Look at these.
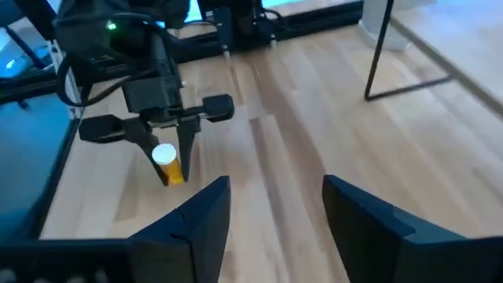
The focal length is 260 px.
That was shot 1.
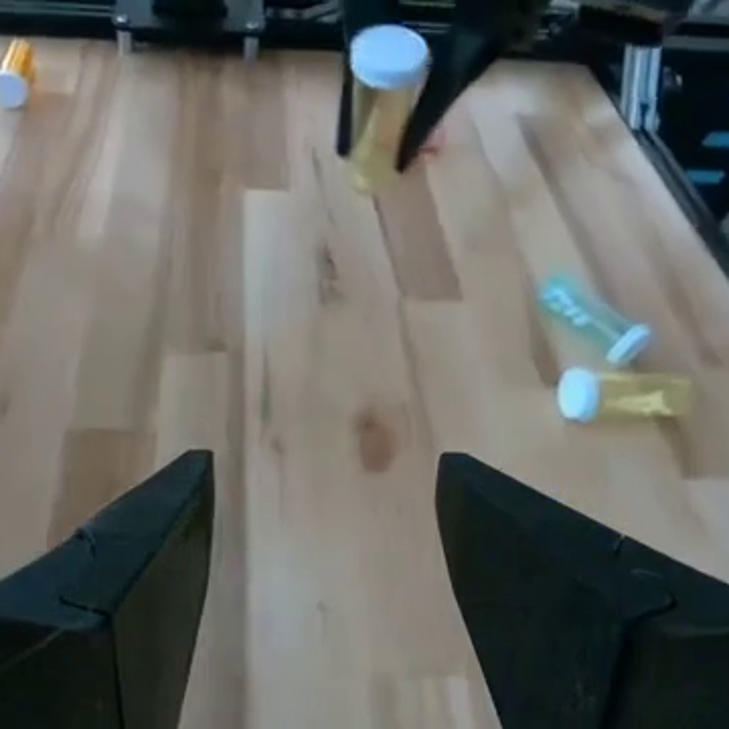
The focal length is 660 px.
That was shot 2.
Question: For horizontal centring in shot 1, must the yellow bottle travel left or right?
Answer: right

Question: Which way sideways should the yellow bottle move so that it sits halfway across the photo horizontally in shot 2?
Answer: left

